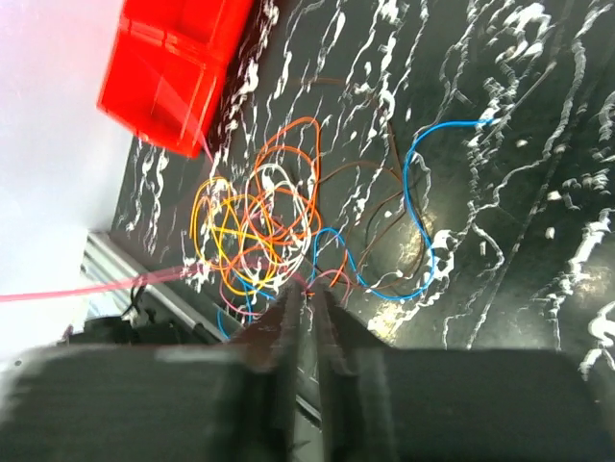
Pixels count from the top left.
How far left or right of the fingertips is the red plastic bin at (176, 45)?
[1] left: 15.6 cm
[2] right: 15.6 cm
[1]
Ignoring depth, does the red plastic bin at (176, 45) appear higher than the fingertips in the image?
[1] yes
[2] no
[1]
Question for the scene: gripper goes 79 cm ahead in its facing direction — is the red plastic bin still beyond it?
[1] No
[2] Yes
[1]
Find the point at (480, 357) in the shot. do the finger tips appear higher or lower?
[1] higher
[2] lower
[1]
